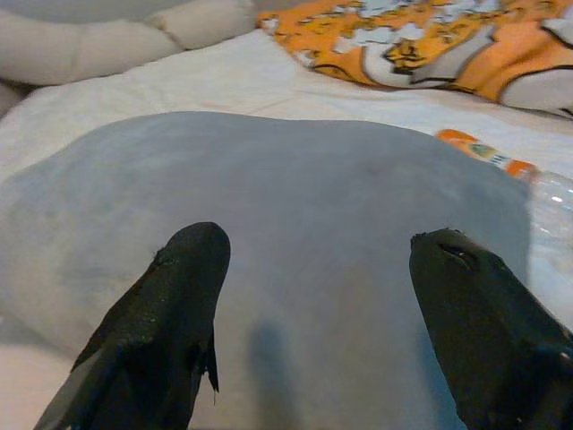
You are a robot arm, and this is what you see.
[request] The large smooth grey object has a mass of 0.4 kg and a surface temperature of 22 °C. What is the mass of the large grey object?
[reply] The large grey object has a mass of 0.4 kg.
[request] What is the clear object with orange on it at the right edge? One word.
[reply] Bottle
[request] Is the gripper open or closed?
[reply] It is open.
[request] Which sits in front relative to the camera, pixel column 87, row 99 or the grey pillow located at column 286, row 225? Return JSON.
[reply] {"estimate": "grey pillow located at column 286, row 225"}
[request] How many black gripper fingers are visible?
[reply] There are two black gripper fingers visible.
